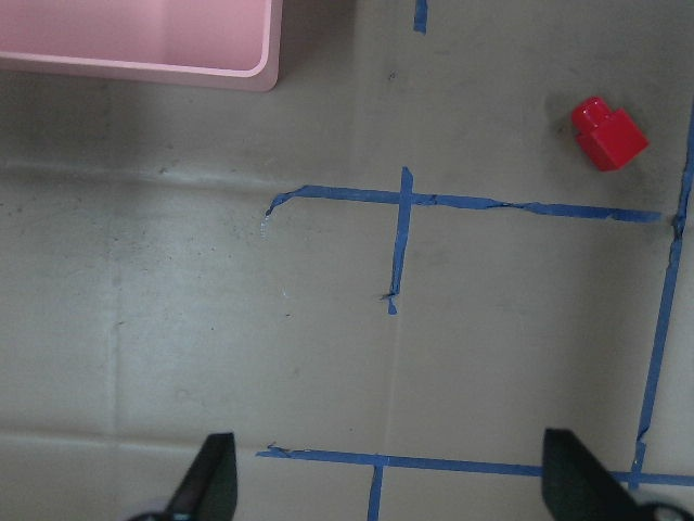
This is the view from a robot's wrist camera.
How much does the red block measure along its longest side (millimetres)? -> roughly 59 mm
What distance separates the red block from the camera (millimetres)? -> roughly 394 mm
